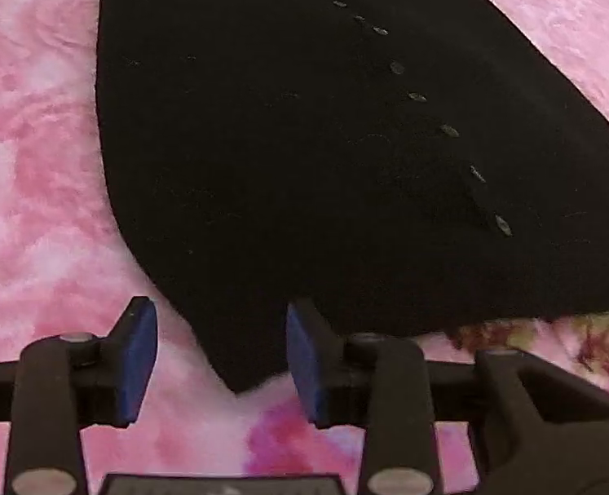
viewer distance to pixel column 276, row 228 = 28.3 cm
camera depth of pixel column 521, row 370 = 9.4 cm
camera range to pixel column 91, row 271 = 24.9 cm
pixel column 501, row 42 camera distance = 52.0 cm
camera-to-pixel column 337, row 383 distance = 10.0 cm
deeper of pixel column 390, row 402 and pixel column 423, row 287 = Pixel column 423, row 287
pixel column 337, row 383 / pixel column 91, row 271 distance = 17.7 cm
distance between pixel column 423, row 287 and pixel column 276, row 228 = 7.4 cm
